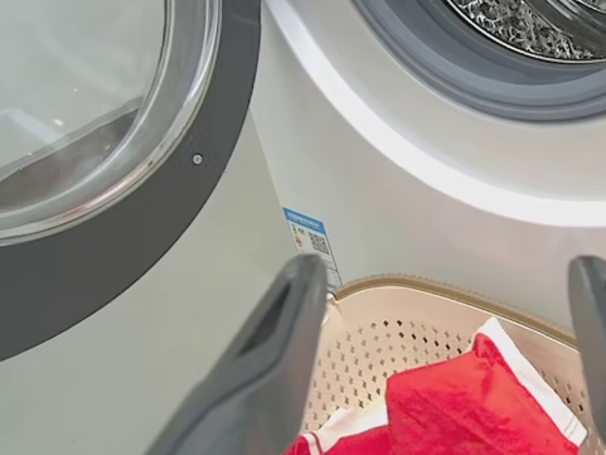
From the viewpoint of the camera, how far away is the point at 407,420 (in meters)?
0.43

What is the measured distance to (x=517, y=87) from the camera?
1.401ft

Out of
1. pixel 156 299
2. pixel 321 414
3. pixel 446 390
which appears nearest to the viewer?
pixel 446 390

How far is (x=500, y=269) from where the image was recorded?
1.653 ft

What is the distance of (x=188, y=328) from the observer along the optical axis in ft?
2.62

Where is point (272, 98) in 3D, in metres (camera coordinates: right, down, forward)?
(-0.026, -0.120, 0.599)

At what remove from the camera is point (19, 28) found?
1.376 feet

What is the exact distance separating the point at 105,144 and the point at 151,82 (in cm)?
5.5

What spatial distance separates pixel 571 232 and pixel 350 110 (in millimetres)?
219

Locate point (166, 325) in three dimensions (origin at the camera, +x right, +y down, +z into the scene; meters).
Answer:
(-0.166, 0.121, 0.813)

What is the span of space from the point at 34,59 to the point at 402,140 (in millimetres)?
271

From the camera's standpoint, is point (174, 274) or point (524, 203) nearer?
point (524, 203)

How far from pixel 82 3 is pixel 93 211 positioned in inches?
5.32

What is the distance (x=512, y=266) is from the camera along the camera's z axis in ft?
1.62

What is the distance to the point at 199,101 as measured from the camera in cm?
49.1

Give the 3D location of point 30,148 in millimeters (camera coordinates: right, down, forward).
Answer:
(-171, -51, 439)

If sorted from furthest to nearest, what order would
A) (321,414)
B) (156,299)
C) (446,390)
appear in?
(156,299)
(321,414)
(446,390)

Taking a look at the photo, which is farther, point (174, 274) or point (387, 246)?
point (174, 274)

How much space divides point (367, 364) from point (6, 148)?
1.115ft

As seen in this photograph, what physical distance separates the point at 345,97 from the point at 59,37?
22.1 centimetres

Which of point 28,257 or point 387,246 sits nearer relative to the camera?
point 28,257

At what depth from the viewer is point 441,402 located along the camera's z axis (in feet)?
1.39

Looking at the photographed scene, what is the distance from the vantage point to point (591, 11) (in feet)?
2.41
